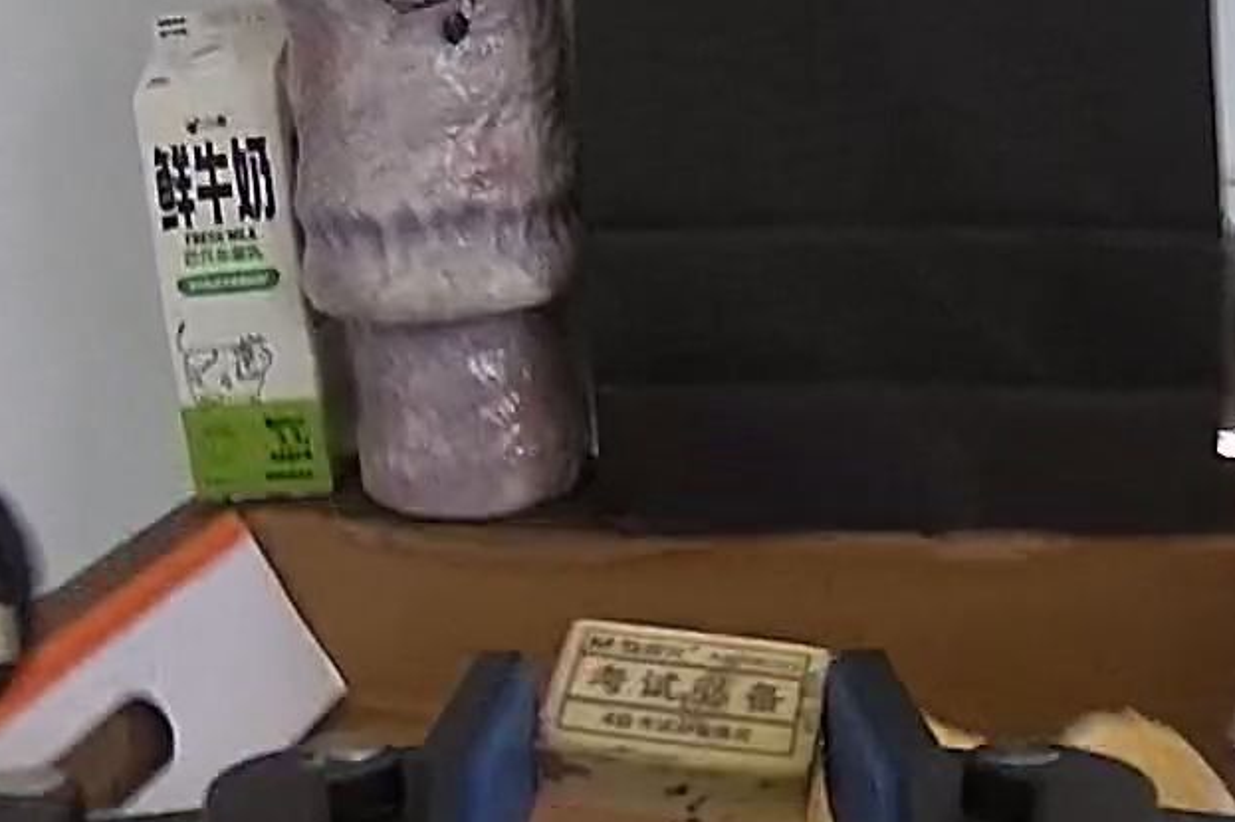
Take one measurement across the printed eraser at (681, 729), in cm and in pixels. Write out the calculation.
Real span ≈ 1.7 cm
Opposite edges: (672, 800), (694, 633)
Span in the image = √((694 − 672)² + (800 − 633)²) = 168 px
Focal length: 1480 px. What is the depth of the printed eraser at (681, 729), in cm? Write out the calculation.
Depth = focal length × real span ÷ span in the image = 1480 × 1.7 ÷ 168 = 15.0 cm
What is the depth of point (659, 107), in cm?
57.9
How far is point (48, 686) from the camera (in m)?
0.364
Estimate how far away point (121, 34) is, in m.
0.765
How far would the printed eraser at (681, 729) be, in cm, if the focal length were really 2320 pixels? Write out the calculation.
Depth = focal length × real span ÷ span in the image = 2320 × 1.7 ÷ 168 = 23.5 cm
